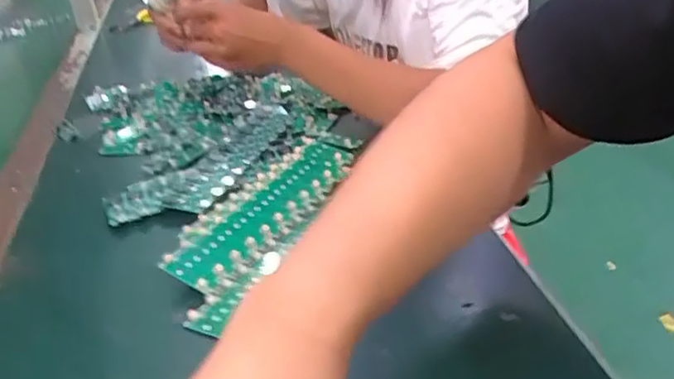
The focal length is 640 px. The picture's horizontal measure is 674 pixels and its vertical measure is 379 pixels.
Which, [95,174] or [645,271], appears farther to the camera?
[645,271]

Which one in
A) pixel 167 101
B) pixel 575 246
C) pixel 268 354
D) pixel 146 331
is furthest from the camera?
pixel 575 246

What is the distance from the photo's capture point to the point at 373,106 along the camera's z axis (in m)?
0.666

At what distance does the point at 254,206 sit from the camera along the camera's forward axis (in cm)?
53.0

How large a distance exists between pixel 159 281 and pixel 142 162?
21.2 centimetres

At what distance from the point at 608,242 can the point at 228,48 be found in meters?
0.950

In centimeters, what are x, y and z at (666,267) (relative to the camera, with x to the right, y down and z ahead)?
(67.2, 15.9, 130.5)

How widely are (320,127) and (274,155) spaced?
0.251ft

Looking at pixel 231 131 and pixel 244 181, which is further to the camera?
pixel 231 131

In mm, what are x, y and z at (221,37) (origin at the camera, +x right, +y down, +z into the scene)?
(-114, -150, 632)

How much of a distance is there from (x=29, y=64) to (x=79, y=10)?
0.584ft

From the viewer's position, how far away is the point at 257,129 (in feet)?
2.116

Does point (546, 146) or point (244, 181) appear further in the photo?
point (244, 181)

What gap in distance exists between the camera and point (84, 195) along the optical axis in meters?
0.596

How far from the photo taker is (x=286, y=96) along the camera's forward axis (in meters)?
0.713

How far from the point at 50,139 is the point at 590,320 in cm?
107.7

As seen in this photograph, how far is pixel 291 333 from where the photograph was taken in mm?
256

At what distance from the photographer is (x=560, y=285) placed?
4.222 feet

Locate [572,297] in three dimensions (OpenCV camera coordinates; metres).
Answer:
(0.475, 0.218, 1.294)

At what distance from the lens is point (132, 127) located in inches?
27.36

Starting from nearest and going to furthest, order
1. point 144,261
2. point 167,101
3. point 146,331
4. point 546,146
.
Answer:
1. point 546,146
2. point 146,331
3. point 144,261
4. point 167,101

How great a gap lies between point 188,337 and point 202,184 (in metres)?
0.177

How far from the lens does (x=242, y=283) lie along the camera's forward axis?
0.467 m
